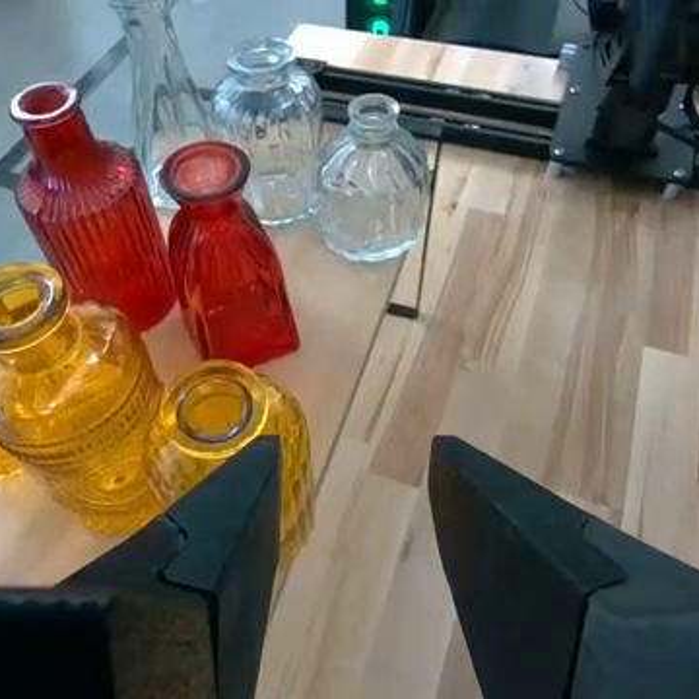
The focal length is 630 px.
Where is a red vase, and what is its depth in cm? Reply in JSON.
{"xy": [84, 200], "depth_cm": 27.7}
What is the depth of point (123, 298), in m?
0.321
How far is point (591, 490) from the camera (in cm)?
43.1
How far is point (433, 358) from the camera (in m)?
0.502
